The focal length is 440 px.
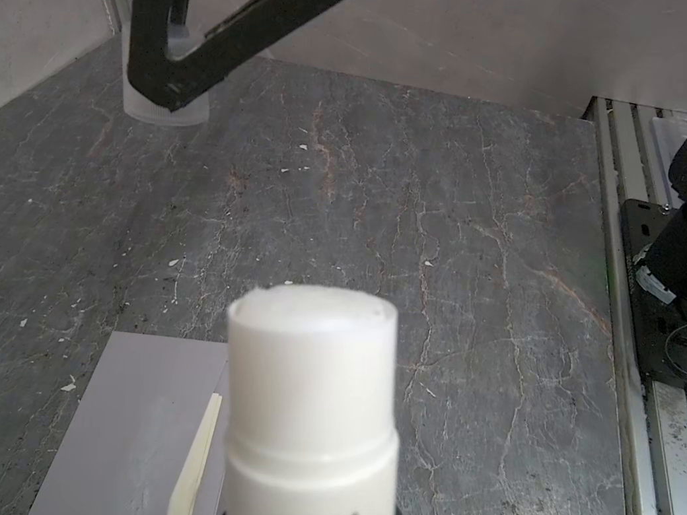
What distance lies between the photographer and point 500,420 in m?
0.308

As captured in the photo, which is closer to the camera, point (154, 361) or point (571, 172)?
point (154, 361)

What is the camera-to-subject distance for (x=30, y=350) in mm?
315

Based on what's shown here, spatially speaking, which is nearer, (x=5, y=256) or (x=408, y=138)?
(x=5, y=256)

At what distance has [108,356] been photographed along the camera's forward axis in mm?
315

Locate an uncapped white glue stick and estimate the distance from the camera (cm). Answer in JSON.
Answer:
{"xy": [311, 432], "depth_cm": 5.2}

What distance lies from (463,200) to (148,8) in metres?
0.387

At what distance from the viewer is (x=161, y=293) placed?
360 mm

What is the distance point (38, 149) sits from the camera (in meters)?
0.481

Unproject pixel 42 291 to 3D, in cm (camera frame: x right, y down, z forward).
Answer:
(-25.2, 2.7, 35.2)

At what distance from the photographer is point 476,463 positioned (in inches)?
11.30

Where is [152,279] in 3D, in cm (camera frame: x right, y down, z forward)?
(-16.5, 1.8, 36.9)

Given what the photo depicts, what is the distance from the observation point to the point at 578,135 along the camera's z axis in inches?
22.25

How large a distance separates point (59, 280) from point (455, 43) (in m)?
0.562

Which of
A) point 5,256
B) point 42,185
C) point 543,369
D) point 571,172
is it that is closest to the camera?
point 543,369

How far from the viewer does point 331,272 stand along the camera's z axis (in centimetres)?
38.9

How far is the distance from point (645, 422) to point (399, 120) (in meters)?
0.390

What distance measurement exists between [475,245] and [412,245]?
0.059 metres
